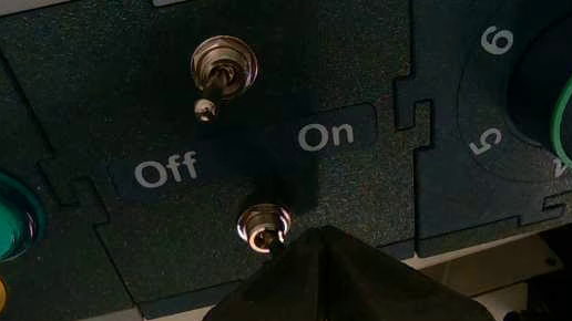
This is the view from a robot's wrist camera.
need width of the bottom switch 1.7cm wide.
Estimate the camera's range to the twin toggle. It's roughly 11.9cm from the lens.
